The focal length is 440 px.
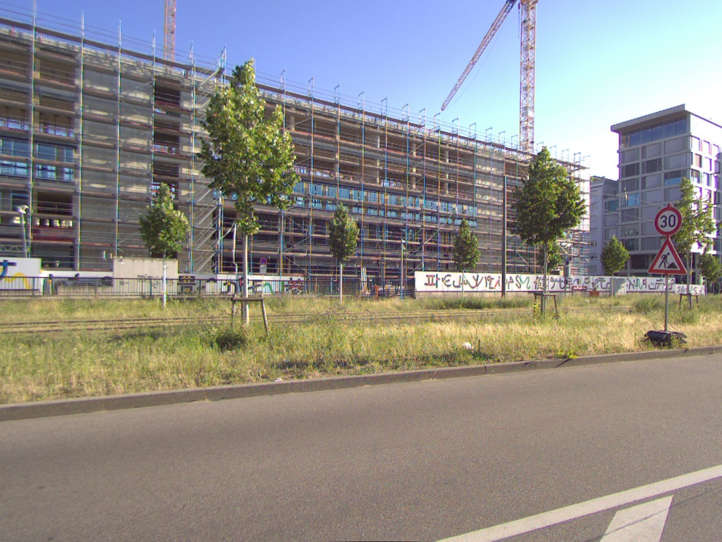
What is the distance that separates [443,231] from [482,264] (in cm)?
816

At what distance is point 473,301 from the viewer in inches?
1063

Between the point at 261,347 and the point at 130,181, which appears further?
the point at 130,181

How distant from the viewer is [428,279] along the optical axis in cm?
4837

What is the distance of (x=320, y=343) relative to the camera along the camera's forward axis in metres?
8.32

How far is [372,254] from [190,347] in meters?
42.8

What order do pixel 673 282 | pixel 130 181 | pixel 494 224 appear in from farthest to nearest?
pixel 673 282, pixel 494 224, pixel 130 181

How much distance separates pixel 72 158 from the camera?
38322 mm

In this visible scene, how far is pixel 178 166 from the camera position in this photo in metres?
42.3

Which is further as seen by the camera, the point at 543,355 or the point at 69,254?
the point at 69,254

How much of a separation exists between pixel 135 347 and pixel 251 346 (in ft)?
7.12

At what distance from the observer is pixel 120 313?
18.0 m

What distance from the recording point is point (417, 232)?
55.2m

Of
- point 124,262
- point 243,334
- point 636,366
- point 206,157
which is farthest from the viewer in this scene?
point 124,262

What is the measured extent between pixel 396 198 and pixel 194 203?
23322 millimetres

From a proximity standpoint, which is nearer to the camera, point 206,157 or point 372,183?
point 206,157

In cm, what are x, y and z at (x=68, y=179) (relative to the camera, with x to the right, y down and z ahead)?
(-2409, -728, 3798)

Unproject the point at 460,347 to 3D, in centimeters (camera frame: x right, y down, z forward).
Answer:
(187, 136, 819)

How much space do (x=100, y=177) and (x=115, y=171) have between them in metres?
1.30

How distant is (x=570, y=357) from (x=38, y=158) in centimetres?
4130

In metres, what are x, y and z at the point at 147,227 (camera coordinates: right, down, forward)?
(-10.44, -2.04, 22.33)

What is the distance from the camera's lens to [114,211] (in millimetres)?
39708

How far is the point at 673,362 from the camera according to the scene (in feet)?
26.1
